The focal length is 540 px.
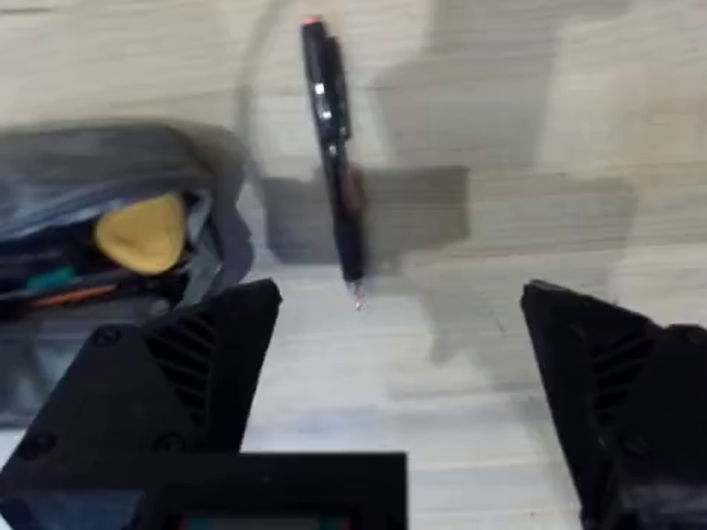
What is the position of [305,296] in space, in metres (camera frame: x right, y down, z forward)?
(-0.026, 0.018, 0.304)

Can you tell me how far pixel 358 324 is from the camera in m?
0.31

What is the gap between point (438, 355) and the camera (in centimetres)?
31.3

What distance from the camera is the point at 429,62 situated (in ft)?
0.82

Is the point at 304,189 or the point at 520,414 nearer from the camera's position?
the point at 304,189

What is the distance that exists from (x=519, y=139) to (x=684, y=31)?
0.290 feet

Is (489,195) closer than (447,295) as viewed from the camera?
Yes

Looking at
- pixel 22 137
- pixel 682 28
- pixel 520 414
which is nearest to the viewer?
pixel 682 28

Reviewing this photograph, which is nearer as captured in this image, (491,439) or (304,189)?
(304,189)

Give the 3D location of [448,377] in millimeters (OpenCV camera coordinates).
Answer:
(57, 67, 319)

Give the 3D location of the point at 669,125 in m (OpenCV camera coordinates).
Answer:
(0.156, -0.069, 0.254)

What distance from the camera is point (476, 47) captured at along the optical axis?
0.812 ft

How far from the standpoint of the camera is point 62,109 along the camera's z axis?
0.27m

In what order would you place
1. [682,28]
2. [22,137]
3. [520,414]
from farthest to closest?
[520,414] > [22,137] > [682,28]

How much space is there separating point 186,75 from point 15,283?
130 millimetres

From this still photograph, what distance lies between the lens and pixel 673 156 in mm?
259

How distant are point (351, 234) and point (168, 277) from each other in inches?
3.61

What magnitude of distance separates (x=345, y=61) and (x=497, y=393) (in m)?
0.21

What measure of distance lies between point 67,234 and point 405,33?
7.25 inches

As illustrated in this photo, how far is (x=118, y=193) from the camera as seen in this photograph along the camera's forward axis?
213mm

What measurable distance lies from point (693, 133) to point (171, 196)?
0.832 ft

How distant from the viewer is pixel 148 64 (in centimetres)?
26.2

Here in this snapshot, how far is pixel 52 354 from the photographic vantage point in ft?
0.85
